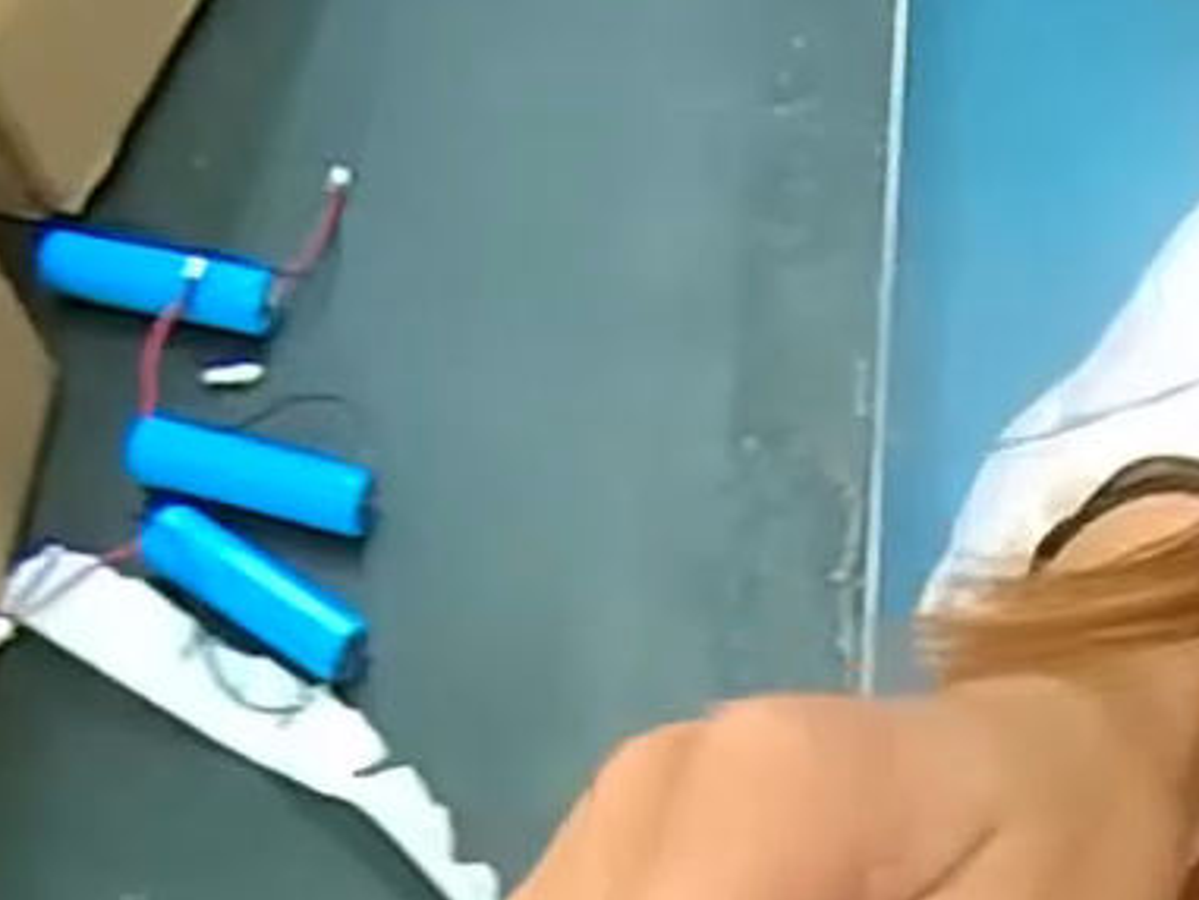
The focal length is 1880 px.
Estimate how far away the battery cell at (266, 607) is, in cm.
37.3
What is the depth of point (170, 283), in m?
0.41
